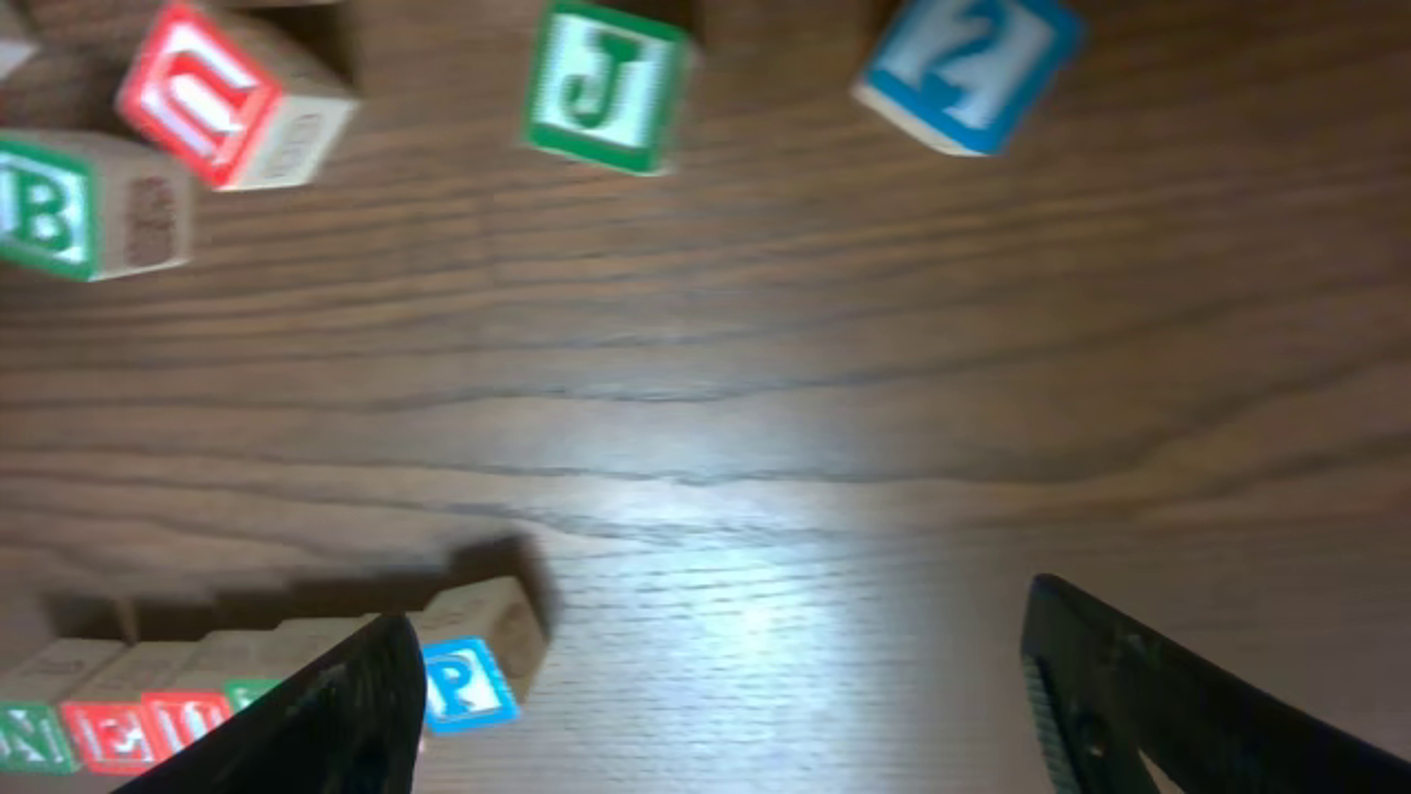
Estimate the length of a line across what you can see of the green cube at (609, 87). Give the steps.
Actual span ≈ 3.1 cm
Edge pixels: (533, 69), (677, 104)
Span in pixels = √((677 − 533)² + (104 − 69)²) = 148 px
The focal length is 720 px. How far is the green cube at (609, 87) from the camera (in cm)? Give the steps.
Distance from the camera = focal length × actual span ÷ span in pixels = 720 × 3.1 ÷ 148 = 15.1 cm
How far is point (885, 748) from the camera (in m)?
0.23
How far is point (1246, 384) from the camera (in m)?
0.18
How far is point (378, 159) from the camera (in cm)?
18.9
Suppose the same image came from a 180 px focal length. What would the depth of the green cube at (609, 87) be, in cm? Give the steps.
Distance from the camera = focal length × actual span ÷ span in pixels = 180 × 3.1 ÷ 148 = 3.8 cm
